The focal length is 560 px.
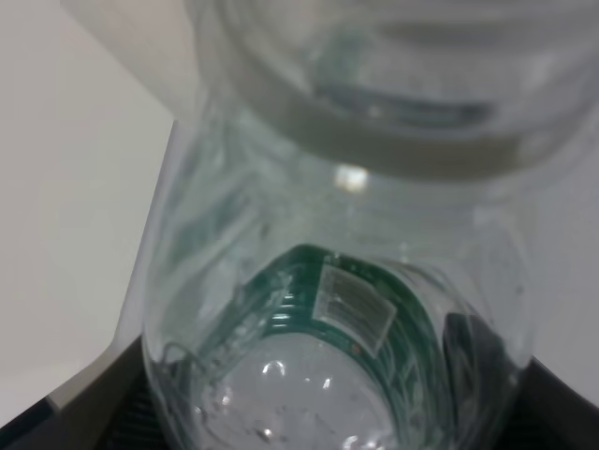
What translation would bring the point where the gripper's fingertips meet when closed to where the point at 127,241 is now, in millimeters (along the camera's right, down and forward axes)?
(-134, -21, 312)

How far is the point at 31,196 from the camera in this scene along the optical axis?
0.30 metres

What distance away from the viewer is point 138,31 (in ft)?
0.90

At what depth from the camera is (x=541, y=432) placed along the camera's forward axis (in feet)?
0.37

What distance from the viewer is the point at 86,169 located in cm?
32.1

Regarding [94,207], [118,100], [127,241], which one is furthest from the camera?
[127,241]

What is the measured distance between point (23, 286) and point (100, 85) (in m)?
0.15

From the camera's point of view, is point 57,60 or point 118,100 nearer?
point 57,60

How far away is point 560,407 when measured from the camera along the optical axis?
4.16 inches

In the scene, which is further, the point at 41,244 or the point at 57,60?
the point at 41,244

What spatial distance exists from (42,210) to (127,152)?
0.06 m

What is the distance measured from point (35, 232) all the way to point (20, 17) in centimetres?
14.4

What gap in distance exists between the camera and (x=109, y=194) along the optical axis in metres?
0.36

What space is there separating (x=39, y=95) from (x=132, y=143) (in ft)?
0.29

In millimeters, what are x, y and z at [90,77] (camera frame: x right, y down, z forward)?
(-98, -72, 271)

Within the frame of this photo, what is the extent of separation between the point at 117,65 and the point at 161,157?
10.6 cm

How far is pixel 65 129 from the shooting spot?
0.28m

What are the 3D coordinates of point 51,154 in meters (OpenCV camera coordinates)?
(-0.124, -0.037, 0.287)

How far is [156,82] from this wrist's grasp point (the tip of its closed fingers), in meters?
0.24

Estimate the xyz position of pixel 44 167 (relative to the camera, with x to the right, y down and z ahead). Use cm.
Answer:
(-12.9, -3.1, 29.0)

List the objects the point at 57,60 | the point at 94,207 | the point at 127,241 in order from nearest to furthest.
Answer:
the point at 57,60, the point at 94,207, the point at 127,241

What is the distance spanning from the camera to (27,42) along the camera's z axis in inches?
8.94

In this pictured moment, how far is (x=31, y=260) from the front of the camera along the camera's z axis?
0.34 m

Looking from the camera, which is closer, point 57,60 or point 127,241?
point 57,60

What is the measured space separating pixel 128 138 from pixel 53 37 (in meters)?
0.10
